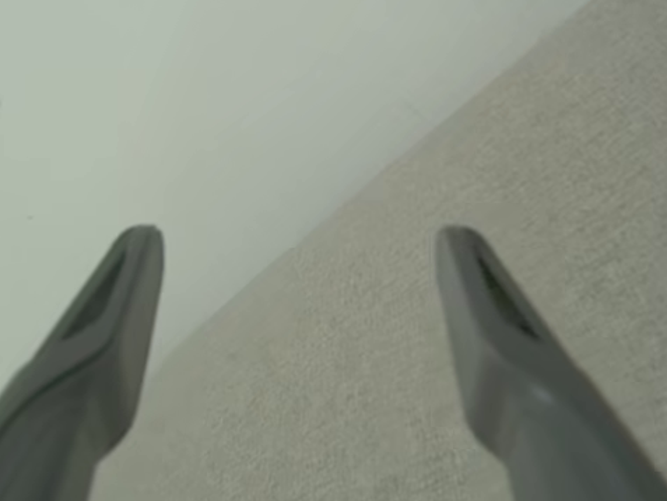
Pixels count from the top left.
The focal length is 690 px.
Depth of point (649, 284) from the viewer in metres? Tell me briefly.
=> Roughly 0.238 m.
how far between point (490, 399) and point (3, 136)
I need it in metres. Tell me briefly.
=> Just about 0.706 m.
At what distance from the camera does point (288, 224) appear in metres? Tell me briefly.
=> 0.735 m from the camera.
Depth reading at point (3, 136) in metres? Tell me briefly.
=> Somewhere near 0.677 m.
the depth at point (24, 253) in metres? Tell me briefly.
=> That's 0.776 m.
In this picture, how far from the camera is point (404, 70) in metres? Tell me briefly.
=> 0.625 m from the camera.
